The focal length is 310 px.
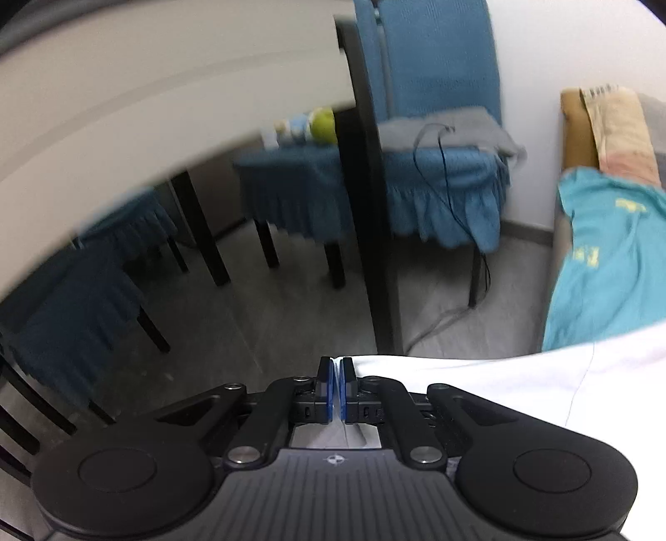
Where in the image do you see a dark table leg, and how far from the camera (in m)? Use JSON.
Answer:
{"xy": [371, 200], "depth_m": 0.579}

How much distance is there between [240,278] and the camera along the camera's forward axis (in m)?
1.254

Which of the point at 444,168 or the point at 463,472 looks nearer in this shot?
the point at 463,472

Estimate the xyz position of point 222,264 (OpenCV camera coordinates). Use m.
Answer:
(-0.466, -0.101, 1.211)

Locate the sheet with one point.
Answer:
[604,258]

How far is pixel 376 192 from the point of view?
1.886 ft

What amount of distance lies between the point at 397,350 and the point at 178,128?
697 millimetres

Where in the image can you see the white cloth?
(500, 383)

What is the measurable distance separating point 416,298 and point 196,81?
0.857m

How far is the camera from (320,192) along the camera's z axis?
2.822ft

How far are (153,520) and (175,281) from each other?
1526 millimetres

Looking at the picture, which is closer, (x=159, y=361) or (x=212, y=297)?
(x=159, y=361)

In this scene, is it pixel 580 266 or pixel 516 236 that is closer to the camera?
pixel 580 266

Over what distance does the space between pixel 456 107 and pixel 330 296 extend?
2.637ft

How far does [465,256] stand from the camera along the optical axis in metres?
1.049

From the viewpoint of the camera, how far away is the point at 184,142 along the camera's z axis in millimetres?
233

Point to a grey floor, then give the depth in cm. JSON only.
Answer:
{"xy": [258, 325], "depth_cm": 100.0}

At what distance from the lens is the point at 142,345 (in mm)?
1037

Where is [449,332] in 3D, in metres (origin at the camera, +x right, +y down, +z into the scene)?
(0.318, 0.121, 0.821)

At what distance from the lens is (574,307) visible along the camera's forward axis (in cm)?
26.1

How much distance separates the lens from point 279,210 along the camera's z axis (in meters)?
1.013
